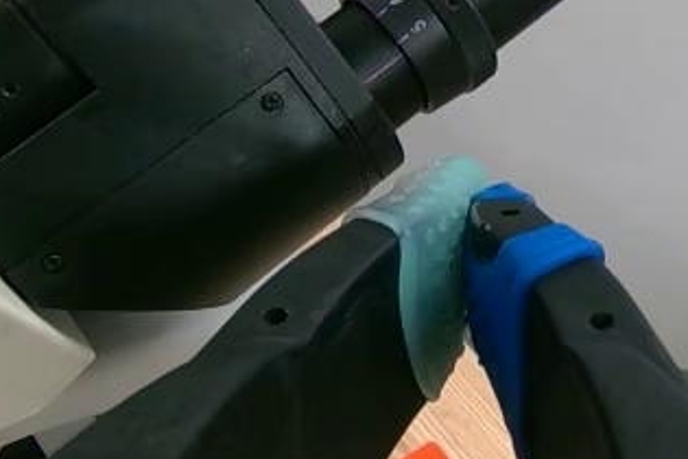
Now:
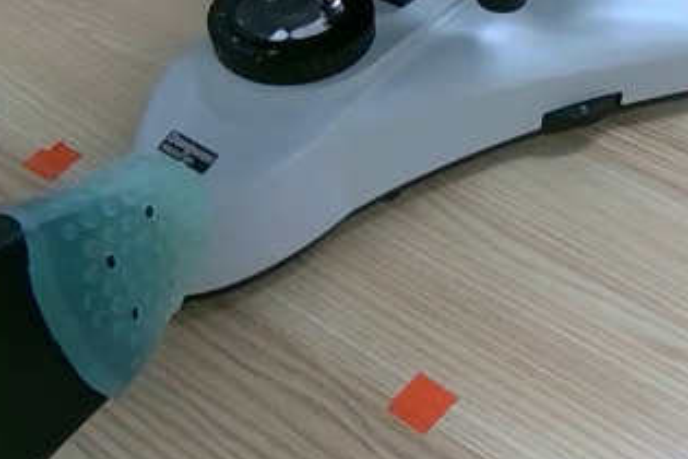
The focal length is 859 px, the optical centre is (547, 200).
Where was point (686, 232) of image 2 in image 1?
out of view
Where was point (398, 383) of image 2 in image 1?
out of view
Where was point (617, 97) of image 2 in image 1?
out of view
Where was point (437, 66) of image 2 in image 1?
out of view
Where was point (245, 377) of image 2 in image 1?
out of view
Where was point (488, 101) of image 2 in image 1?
out of view
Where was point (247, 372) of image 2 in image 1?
out of view
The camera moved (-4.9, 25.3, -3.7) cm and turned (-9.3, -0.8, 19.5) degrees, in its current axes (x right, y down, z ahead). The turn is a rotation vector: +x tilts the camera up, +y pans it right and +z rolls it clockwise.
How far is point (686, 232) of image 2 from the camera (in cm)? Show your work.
Same point in image 1: out of view, so can't triangulate
Depth ≈ 39.0 cm
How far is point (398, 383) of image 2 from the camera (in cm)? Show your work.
Same point in image 1: out of view, so can't triangulate
Depth ≈ 33.0 cm
